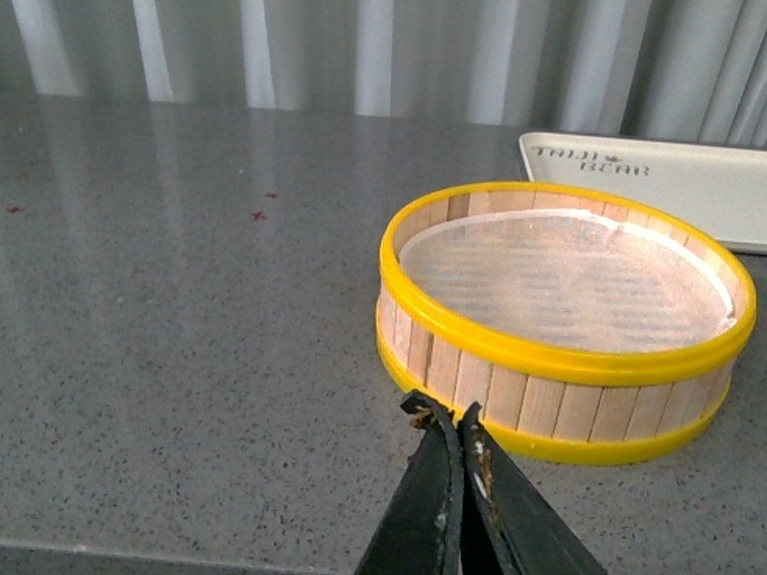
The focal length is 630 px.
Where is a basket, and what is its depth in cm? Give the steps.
Position in the image: (564, 400)
Edge pixels: (380, 293), (738, 353)
Span in pixels = √((738 − 380)² + (353 − 293)²) = 363 px
Real span ≈ 18.6 cm
Depth = focal length × real span ÷ span in pixels = 630 × 18.6 ÷ 363 = 32.3 cm
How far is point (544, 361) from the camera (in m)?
0.287
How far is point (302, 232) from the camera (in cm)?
52.1
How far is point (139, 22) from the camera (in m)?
0.770
